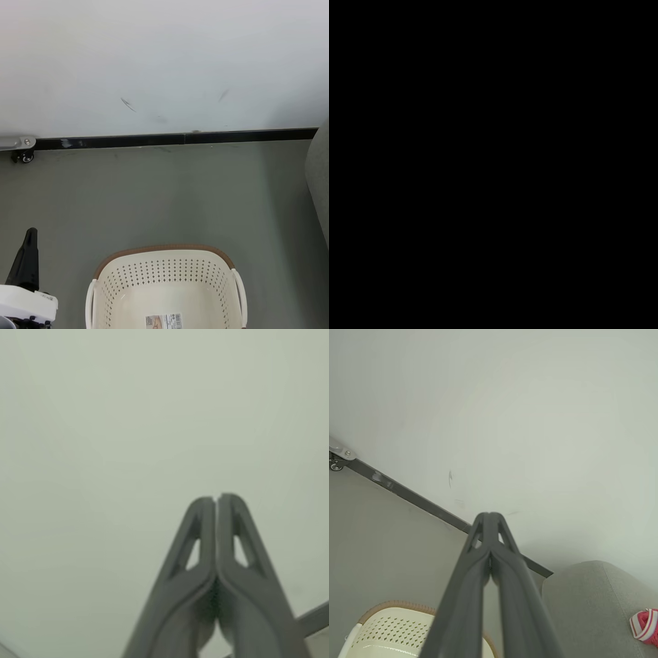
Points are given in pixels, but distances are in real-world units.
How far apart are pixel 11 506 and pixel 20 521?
30 mm

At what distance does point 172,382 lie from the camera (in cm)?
68.8

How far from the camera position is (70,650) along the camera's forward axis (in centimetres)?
95.6

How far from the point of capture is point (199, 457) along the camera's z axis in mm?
734

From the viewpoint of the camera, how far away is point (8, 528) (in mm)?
839

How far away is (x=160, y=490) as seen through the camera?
769 millimetres

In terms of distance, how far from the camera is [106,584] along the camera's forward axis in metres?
0.869

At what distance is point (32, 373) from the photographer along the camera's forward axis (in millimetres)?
711

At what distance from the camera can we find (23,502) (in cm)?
81.2

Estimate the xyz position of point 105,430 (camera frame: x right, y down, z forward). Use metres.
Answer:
(-0.088, -0.096, 0.736)

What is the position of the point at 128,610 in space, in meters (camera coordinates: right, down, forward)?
(-0.067, 0.227, 0.891)

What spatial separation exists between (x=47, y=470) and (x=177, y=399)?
24.6 centimetres

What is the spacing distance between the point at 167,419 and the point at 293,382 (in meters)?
0.191

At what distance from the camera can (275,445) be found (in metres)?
0.710

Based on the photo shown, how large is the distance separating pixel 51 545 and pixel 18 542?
61 millimetres

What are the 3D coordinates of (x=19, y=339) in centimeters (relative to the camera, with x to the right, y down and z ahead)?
(-20.2, -21.6, 69.0)
